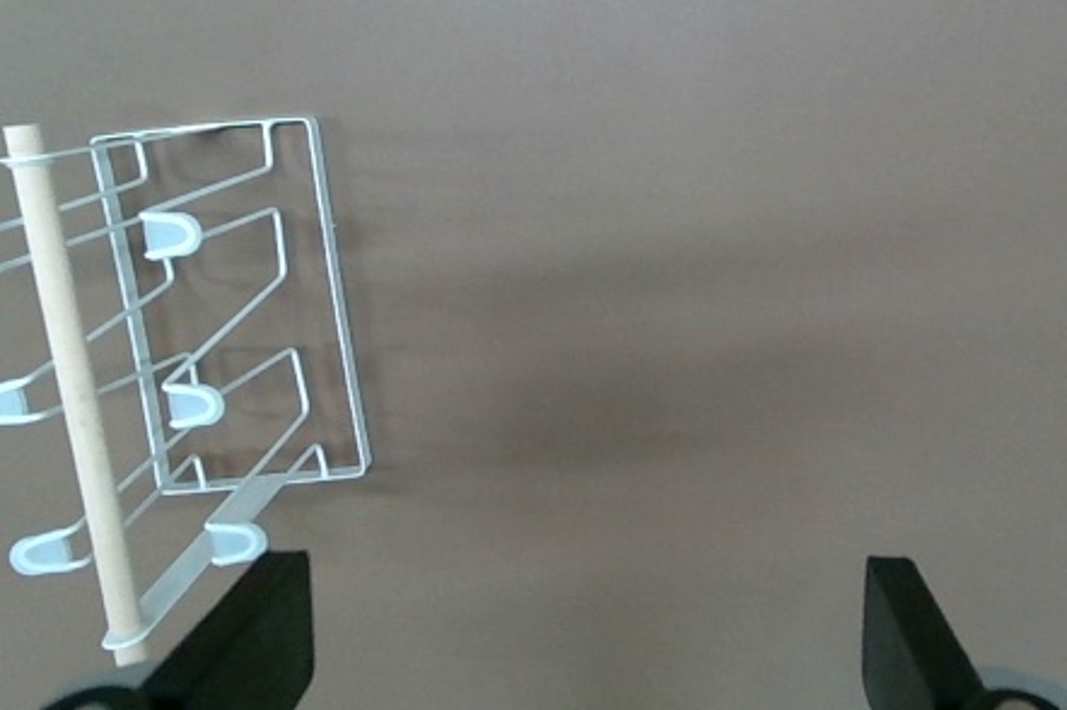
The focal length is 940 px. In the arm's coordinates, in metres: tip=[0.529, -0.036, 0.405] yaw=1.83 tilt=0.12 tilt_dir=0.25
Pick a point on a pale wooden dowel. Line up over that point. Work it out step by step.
Pale wooden dowel: pixel (25, 143)
Where the gripper would land: (635, 176)
Offset right in the image ~ -0.250 m
Offset up in the image ~ 0.048 m
Image right, in the arm's axes = (cos(yaw), sin(yaw)) = (cos(1.83), sin(1.83)) = (-0.256, 0.967)
Image up, in the arm's axes = (-sin(yaw), cos(yaw)) = (-0.967, -0.256)
Move = offset right * image right + offset up * image up = -0.250 * (-0.256, 0.967) + 0.048 * (-0.967, -0.256) = (0.018, -0.254) m
New position = tip + move = (0.529, -0.036) + (0.018, -0.254) = (0.547, -0.290) m
Distance to move = sqrt(0.018**2 + (-0.254)**2) = 0.255 m
Already lined up (within 0.02 m)? 0.255 >= 0.02, so no
